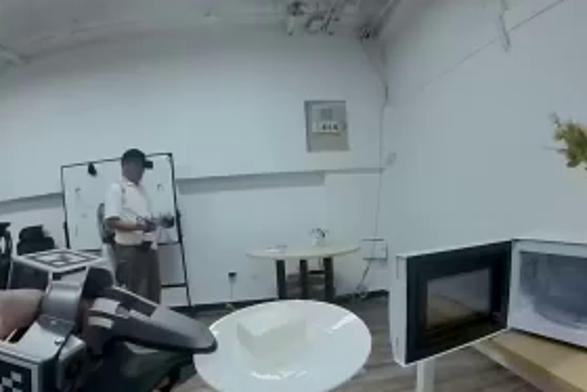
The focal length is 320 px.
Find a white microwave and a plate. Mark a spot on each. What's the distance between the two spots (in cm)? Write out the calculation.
White microwave: pixel (579, 296), depth ≈ 71.5 cm
Plate: pixel (284, 346), depth ≈ 25.9 cm
Difference in the image plane ≈ 83.6 cm
Depth difference = 71.5 - 25.9 = 45.6 cm
Straight-line distance = √(difference in the image plane² + depth difference²) = √(83.6² + 45.6²) = 95.2 cm
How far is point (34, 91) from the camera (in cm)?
259.5
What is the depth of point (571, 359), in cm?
53.3
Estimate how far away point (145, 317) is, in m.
0.240
